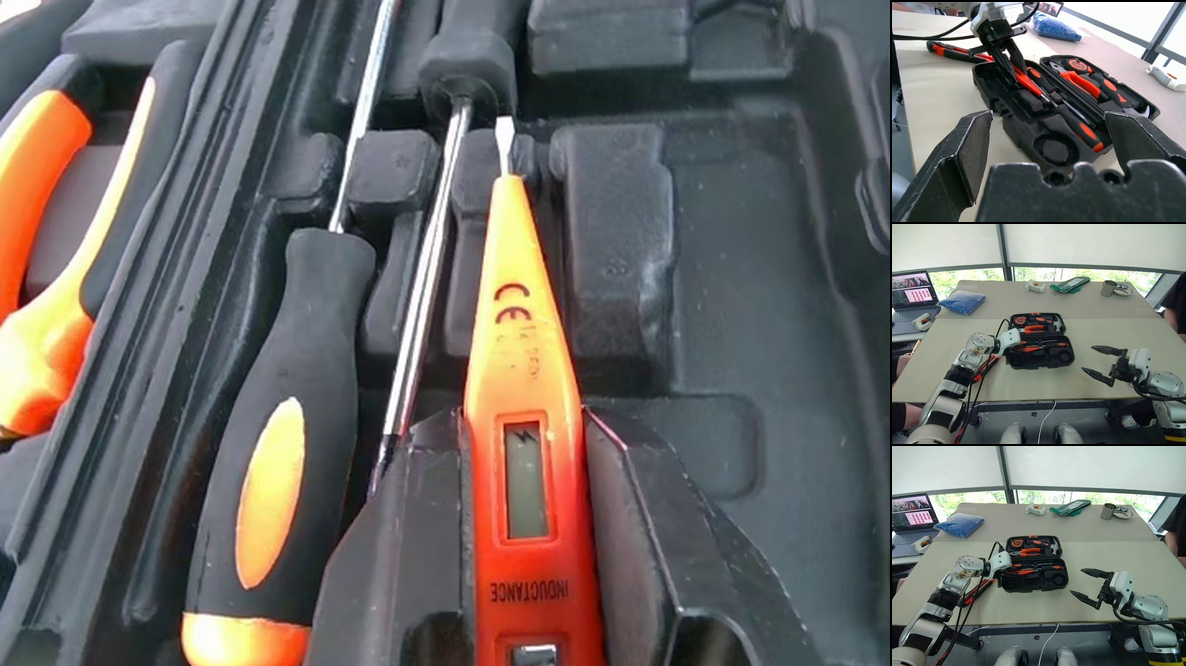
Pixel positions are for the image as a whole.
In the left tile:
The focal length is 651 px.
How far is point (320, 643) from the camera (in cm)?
5.8
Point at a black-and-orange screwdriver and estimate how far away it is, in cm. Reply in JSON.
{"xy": [282, 477], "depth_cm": 10.5}
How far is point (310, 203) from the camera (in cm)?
13.1
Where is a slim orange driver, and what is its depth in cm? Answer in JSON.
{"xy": [512, 280], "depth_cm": 9.9}
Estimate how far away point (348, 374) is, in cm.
11.5
